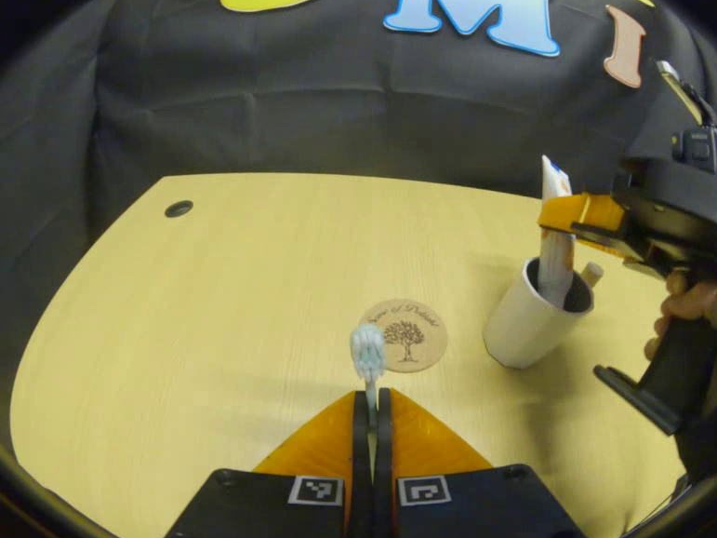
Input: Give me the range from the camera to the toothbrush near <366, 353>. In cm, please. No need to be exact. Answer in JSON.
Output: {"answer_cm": 13}
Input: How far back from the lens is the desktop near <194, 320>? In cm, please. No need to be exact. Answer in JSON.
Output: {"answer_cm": 33}
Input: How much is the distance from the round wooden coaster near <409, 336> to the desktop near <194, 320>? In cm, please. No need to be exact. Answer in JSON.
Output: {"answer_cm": 26}
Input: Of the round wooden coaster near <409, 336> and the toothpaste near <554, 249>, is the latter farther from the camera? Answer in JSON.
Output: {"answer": false}
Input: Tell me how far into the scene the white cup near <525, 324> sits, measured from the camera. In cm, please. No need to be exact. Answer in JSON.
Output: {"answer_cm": 25}
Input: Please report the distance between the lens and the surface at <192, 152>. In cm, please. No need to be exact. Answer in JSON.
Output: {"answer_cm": 64}
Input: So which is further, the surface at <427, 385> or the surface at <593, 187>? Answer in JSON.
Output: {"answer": "surface at <593, 187>"}
